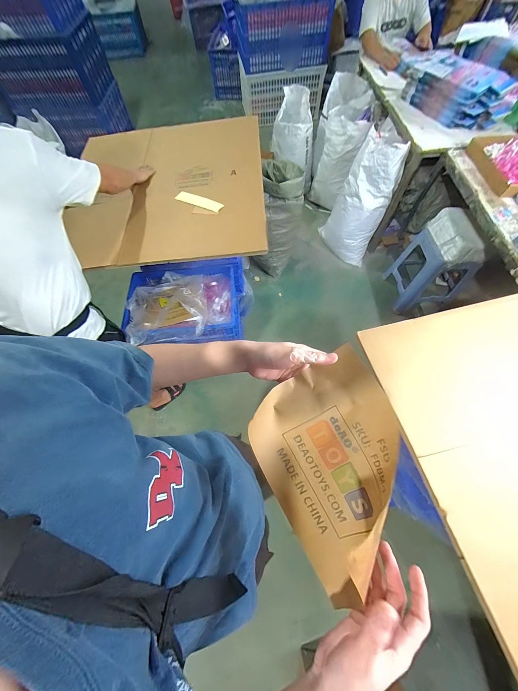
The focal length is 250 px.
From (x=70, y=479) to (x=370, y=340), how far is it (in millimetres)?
722

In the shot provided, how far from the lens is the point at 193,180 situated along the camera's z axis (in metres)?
1.054

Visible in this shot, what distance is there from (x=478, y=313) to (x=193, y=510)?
898mm

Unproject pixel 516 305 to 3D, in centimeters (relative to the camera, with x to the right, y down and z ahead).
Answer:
(76.6, -11.9, 73.0)

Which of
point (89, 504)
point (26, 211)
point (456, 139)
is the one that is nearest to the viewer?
point (89, 504)

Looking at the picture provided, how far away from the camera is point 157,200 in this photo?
98.5cm

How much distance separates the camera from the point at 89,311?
2.810ft

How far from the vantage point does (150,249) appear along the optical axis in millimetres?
1084

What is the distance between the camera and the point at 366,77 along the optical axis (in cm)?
180.1

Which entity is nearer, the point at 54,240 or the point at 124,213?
the point at 54,240

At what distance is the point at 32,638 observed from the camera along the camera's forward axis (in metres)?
0.121

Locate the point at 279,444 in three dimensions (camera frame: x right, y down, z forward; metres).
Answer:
(0.031, 0.146, 0.362)

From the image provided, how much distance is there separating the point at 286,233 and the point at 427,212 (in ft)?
2.979

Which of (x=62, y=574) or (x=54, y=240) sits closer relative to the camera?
(x=62, y=574)

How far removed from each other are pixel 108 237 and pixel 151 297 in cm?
29.6

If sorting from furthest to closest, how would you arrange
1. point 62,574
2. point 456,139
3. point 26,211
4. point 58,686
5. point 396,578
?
point 456,139
point 26,211
point 396,578
point 62,574
point 58,686

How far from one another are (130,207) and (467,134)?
5.980 ft

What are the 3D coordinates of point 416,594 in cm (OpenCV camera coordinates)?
(17.9, 28.3, 27.8)

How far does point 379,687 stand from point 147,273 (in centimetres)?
140.5

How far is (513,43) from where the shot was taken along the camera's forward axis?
1438 millimetres

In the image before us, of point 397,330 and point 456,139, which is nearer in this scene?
point 397,330

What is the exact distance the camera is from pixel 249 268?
195.5cm

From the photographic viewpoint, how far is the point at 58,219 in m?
0.741
